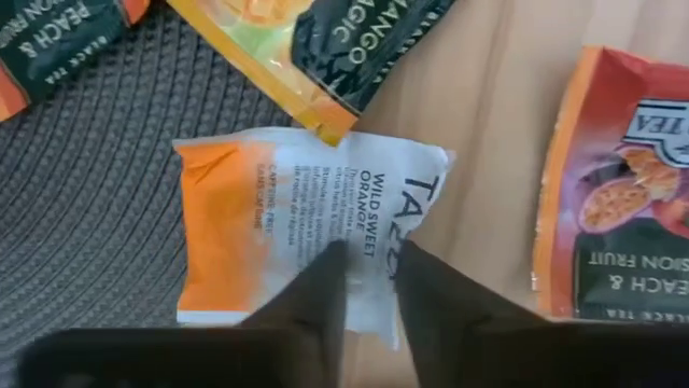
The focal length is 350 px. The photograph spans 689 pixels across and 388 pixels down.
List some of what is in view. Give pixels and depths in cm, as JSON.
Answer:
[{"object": "white sachet", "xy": [313, 231], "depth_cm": 9.4}]

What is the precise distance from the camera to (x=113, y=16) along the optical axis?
0.289 feet

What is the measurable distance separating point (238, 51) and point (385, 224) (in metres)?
0.06

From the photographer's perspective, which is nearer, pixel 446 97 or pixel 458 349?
pixel 458 349

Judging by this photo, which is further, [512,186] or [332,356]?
[512,186]

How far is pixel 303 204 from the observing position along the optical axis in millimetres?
92

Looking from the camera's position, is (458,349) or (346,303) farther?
(346,303)

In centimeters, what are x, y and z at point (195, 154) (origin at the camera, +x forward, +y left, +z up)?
(9.4, 3.9, 1.1)

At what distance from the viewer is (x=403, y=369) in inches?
4.21

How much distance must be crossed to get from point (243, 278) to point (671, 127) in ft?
0.36

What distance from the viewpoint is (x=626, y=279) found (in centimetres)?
8.7

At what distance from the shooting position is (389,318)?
0.10 m

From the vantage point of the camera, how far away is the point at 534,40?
0.08 meters

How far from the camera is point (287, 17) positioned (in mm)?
81

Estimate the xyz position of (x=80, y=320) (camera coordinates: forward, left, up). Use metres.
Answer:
(0.112, 0.085, -0.040)

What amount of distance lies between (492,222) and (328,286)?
49mm

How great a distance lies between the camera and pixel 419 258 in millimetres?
90

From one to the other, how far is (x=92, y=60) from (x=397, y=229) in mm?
93
